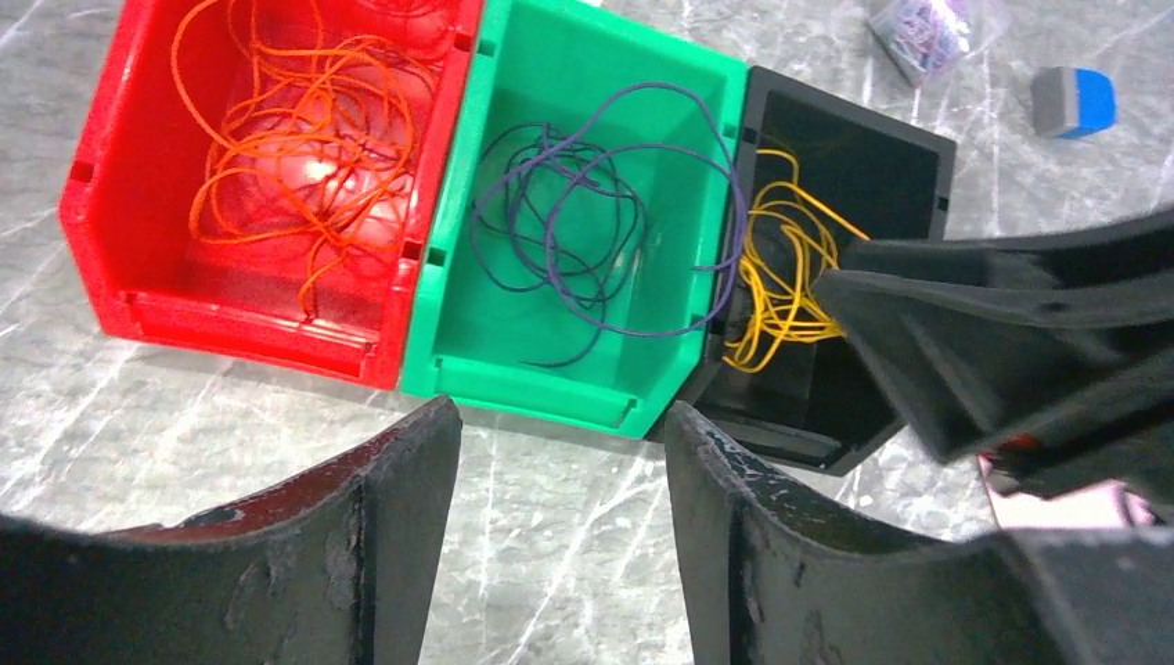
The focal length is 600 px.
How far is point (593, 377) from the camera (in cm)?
32.4
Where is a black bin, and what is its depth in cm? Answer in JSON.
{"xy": [805, 412], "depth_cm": 35.7}
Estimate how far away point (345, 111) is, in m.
0.301
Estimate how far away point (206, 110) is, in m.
0.261
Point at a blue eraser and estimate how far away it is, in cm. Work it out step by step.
Position in the image: (1073, 100)
Edge pixels: (1073, 68), (1073, 137)
Span in the image = 137 - 68 = 69 px
True span: about 4.6 cm
Depth = focal length * true span / span in the image = 600 * 4.6 / 69 = 40.0 cm
